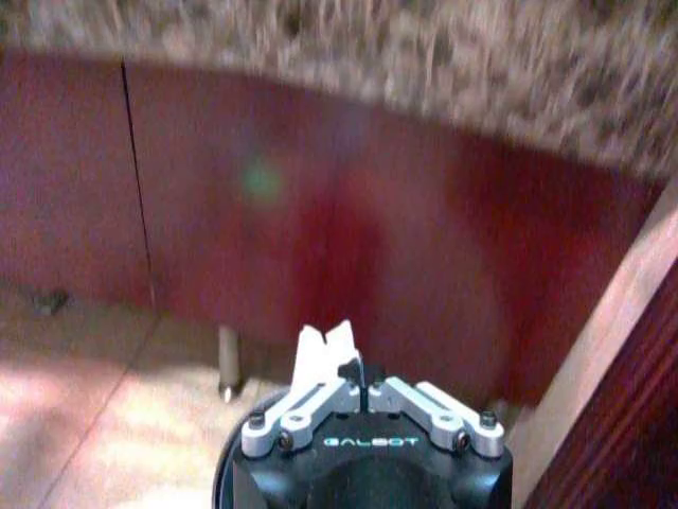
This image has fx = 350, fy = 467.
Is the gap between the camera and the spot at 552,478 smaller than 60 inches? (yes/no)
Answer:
Yes.
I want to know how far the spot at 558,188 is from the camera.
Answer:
The camera depth at the spot at 558,188 is 18.8 inches.
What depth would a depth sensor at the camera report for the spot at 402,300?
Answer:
The camera depth at the spot at 402,300 is 23.0 inches.
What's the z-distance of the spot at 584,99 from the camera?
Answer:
The range from the camera to the spot at 584,99 is 15.1 inches.
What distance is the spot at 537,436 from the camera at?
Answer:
Along the camera's viewing axis, the spot at 537,436 is 26.7 inches out.
